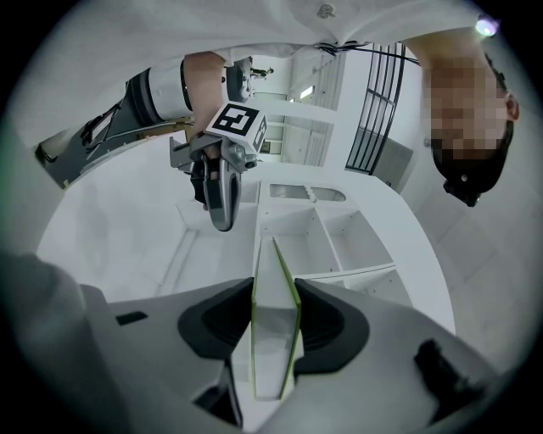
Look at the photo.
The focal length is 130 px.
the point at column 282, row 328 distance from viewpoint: 3 inches
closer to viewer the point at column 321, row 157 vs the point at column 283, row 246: the point at column 283, row 246
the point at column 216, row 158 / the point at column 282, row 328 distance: 8 inches
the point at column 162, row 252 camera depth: 21 inches
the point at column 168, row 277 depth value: 21 inches
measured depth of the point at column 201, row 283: 22 inches
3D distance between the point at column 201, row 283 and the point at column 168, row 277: 7 inches
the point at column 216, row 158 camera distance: 7 inches
